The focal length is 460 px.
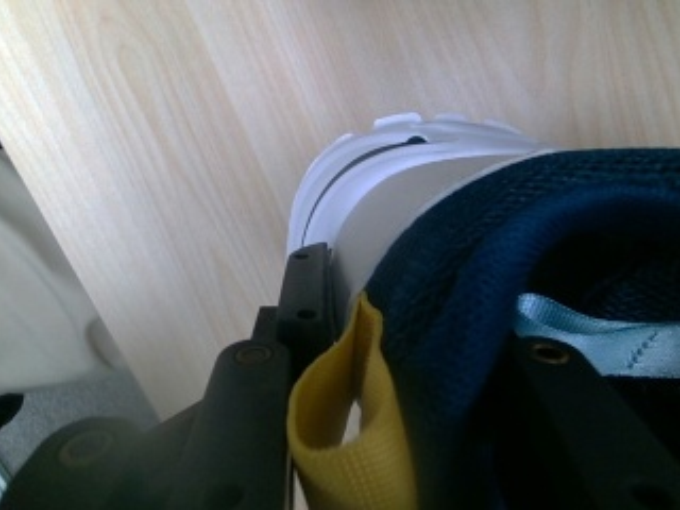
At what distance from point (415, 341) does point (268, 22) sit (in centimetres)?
17.9

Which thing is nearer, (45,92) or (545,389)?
(545,389)

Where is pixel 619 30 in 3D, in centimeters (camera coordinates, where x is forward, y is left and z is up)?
(20.5, -12.4, 9.9)

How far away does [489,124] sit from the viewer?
0.213 metres

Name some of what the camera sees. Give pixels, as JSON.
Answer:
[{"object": "sneaker", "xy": [432, 181]}]

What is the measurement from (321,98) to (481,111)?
73 millimetres

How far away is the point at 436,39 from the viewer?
0.673ft

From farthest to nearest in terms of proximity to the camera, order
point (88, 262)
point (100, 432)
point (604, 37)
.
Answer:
point (88, 262), point (604, 37), point (100, 432)

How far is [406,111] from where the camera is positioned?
0.213 m

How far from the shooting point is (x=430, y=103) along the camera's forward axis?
212 mm

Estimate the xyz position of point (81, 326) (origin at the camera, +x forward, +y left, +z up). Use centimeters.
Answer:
(29.2, 16.5, -4.6)

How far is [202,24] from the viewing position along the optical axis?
0.202 m

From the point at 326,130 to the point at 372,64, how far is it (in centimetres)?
3.6

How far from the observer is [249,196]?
22.1 centimetres

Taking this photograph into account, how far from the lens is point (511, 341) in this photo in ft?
0.250

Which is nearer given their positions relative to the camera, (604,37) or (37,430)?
(604,37)

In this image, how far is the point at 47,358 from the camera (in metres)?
0.302

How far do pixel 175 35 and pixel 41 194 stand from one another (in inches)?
3.95
